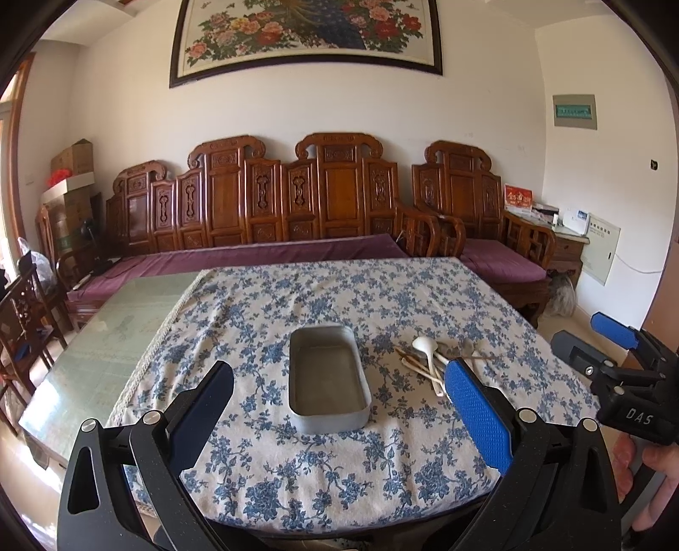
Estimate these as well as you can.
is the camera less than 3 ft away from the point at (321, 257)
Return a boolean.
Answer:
False
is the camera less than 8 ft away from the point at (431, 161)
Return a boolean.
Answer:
True
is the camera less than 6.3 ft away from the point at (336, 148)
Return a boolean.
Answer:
True
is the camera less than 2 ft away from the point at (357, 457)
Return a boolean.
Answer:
True
